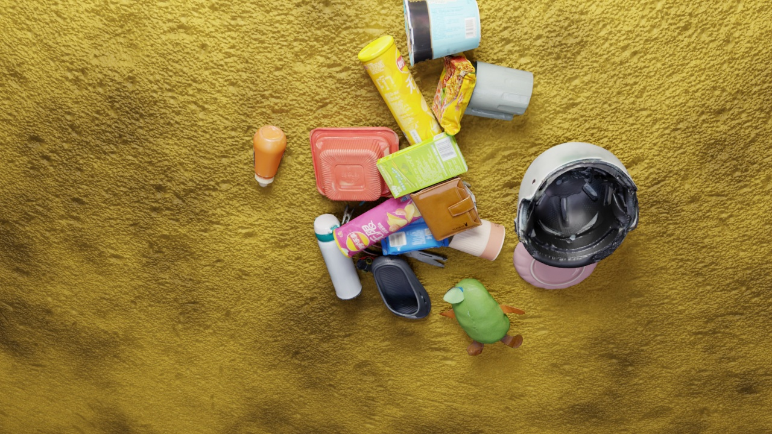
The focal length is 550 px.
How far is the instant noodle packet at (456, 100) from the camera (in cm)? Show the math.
Edge pixels: (463, 55), (444, 131)
Physical size parallel to the image plane ≈ 14.1 cm
Size in the image = √((463 − 444)² + (131 − 55)²) = 78 px
Depth = focal length × physical size / size in the image = 550 × 14.1 / 78 = 99.4 cm
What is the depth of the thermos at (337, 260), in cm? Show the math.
Edge pixels: (322, 214), (351, 298)
Physical size parallel to the image plane ≈ 21.0 cm
Size in the image = √((351 − 322)² + (298 − 214)²) = 89 px
Depth = focal length × physical size / size in the image = 550 × 21.0 / 89 = 129.8 cm
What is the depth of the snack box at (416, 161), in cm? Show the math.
Edge pixels: (384, 180), (460, 150)
Physical size parallel to the image plane ≈ 15.7 cm
Size in the image = √((460 − 384)² + (180 − 150)²) = 82 px
Depth = focal length × physical size / size in the image = 550 × 15.7 / 82 = 105.3 cm
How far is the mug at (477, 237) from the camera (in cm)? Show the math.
Edge pixels: (453, 236), (500, 251)
Physical size parallel to the image plane ≈ 11.0 cm
Size in the image = √((500 − 453)² + (251 − 236)²) = 49 px
Depth = focal length × physical size / size in the image = 550 × 11.0 / 49 = 123.5 cm
